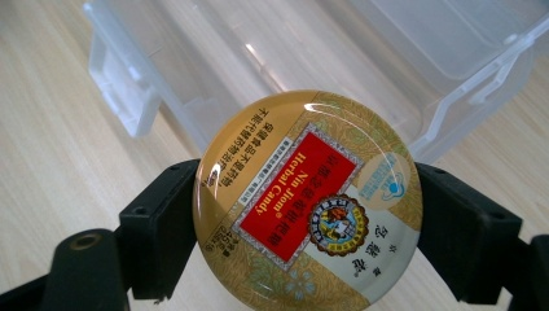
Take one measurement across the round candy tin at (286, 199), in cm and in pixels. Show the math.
True size ≈ 5.9 cm
Edges: (194, 198), (421, 202)
Apparent size = √((421 - 194)² + (202 - 198)²) = 227 px
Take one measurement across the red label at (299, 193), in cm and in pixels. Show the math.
True size ≈ 3.1 cm
Edges: (263, 244), (332, 148)
Apparent size = √((332 - 263)² + (244 - 148)²) = 118 px
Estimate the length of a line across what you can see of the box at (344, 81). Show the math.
True size ≈ 38.1 cm
Edges: (96, 81), (525, 81)
Apparent size = 525 - 96 = 429 px
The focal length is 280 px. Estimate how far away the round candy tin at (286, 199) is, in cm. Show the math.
Distance = focal length × true size / apparent size = 280 × 5.9 / 227 = 7.3 cm
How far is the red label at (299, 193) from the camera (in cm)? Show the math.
Distance = focal length × true size / apparent size = 280 × 3.1 / 118 = 7.4 cm
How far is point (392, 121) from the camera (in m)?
0.259
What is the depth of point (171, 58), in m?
0.270
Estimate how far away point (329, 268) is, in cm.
7.1
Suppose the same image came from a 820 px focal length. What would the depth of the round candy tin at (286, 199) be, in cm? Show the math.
Distance = focal length × true size / apparent size = 820 × 5.9 / 227 = 21.3 cm
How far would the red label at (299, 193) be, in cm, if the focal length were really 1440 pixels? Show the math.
Distance = focal length × true size / apparent size = 1440 × 3.1 / 118 = 37.8 cm
